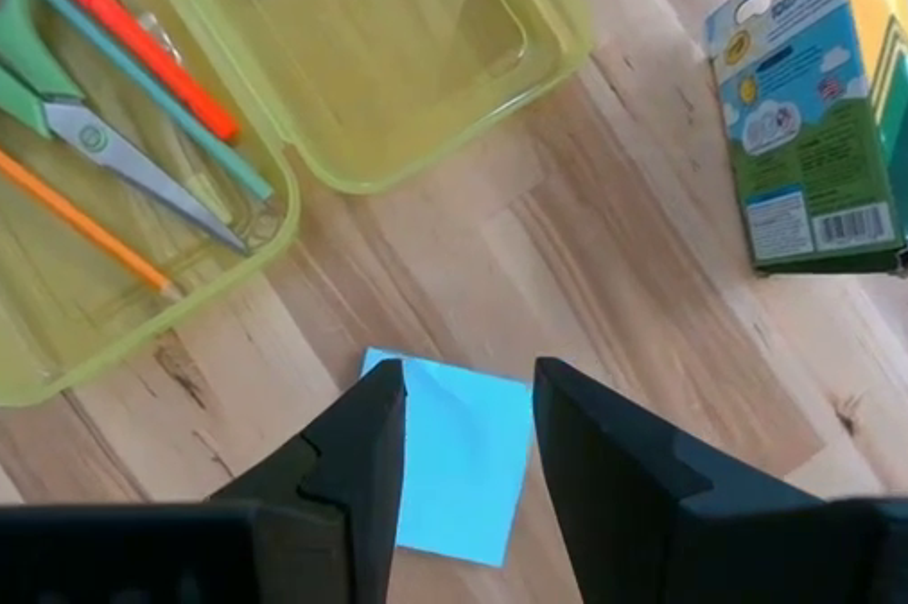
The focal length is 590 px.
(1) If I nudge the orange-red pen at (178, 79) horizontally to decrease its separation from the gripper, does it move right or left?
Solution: Right
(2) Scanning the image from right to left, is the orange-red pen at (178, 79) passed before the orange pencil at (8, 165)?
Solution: Yes
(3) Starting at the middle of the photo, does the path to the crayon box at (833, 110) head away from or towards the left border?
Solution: Away from
